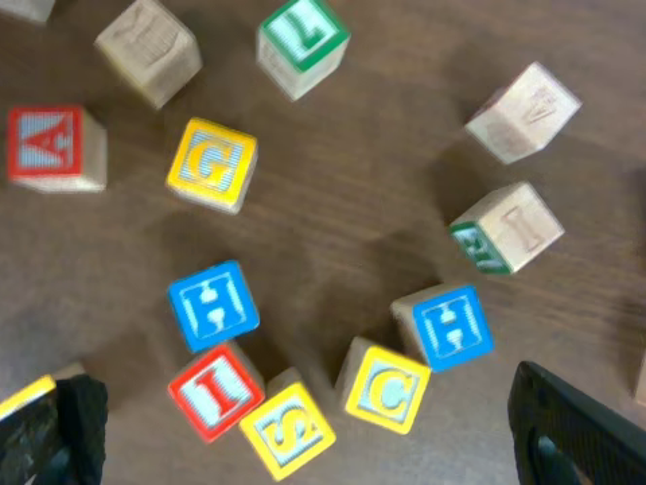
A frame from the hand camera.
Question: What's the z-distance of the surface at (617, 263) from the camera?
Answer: 244 mm.

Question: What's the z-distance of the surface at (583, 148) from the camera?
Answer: 247 mm.

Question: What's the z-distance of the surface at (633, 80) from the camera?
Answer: 255 mm.

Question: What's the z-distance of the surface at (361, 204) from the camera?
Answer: 226 mm.

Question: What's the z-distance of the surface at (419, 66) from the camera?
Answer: 237 mm.

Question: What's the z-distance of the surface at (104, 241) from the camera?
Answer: 206 mm.

